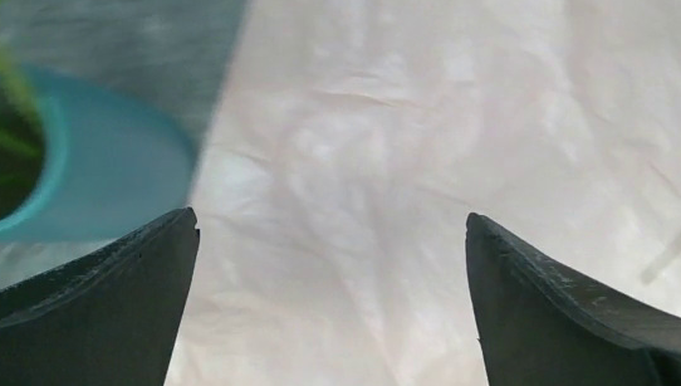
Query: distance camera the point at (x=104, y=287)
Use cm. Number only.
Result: 9.6
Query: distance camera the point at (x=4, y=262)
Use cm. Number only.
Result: 41.0
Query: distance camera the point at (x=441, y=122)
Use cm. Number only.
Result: 44.3
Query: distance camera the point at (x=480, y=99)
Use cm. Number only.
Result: 44.6
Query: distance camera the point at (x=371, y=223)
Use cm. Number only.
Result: 43.7
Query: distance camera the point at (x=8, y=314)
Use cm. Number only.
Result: 8.0
